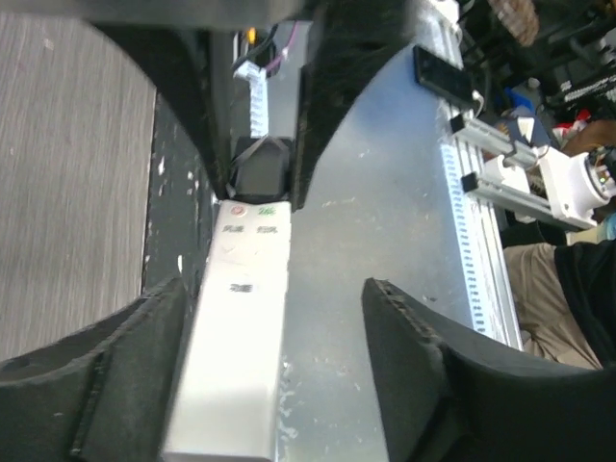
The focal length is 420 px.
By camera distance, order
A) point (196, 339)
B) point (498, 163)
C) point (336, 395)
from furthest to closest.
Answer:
point (498, 163), point (336, 395), point (196, 339)

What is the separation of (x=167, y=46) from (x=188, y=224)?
287 mm

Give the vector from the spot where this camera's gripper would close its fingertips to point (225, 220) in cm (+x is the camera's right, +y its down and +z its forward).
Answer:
(-2.2, -2.3, 1.3)

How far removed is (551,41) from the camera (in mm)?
2496

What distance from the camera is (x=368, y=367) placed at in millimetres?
460

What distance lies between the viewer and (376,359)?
130 millimetres

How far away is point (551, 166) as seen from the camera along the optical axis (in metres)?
0.827

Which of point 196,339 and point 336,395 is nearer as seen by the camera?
point 196,339

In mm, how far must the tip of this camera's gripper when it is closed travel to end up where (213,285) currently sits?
24

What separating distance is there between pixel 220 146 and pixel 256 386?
0.293 feet

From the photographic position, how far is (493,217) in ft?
2.389

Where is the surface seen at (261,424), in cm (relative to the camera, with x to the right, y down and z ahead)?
(-1.2, 5.0, 10.6)

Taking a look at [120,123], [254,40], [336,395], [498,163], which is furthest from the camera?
[498,163]

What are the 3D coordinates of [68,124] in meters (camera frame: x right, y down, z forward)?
(-0.205, -0.091, 0.344)

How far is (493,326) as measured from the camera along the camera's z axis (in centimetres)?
63.1

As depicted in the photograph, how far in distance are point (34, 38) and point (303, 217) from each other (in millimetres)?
304

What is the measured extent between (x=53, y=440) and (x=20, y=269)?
290 mm

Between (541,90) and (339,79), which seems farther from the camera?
(541,90)

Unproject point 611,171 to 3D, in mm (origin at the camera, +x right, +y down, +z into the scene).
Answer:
(564, -110, 796)

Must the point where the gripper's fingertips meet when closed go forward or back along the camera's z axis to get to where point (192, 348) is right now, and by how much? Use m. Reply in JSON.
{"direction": "back", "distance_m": 0.027}

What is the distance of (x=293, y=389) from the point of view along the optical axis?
396 millimetres

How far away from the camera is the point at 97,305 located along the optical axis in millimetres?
316

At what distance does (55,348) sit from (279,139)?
15.0 cm

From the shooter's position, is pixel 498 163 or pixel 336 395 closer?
pixel 336 395

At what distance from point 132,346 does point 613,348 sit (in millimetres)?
998

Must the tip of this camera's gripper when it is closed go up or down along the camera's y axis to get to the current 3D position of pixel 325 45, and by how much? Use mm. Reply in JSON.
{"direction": "up", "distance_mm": 64}

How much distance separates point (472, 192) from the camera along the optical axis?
0.695 metres
